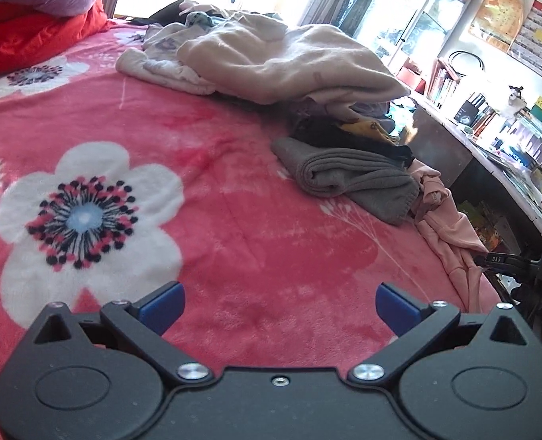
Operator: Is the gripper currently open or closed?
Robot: The gripper is open, with its two fingers held well apart.
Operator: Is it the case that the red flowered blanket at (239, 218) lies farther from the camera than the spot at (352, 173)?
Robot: no
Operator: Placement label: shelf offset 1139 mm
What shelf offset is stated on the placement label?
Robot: 1139 mm
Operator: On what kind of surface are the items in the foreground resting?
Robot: They are resting on a bed-like surface covered with a floral textile.
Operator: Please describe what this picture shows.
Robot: The picture shows a robotic gripper facing a pile of folded cloth items on a patterned cover, with a cluttered desk to the right and bright windows behind.
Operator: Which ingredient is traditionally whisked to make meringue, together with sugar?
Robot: Egg whites
